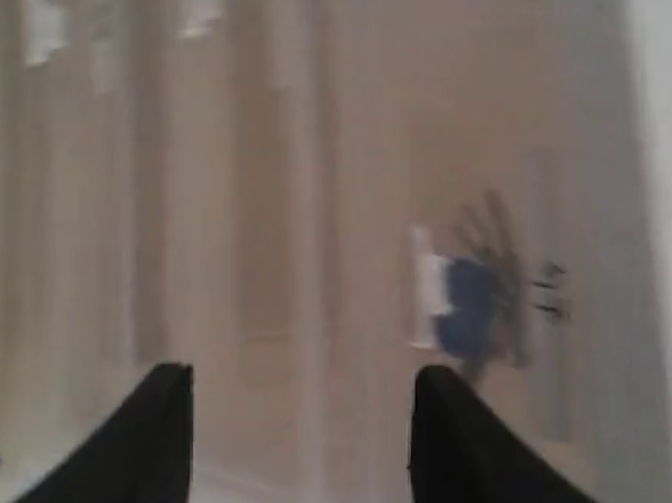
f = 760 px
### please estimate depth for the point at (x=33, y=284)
30.9 cm.

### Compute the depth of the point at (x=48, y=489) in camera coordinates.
8.1 cm.

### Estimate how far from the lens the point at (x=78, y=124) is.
32.2 cm.

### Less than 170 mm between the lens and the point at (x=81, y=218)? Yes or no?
No.

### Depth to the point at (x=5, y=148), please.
29.8 cm.

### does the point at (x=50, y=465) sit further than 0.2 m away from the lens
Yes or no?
Yes.

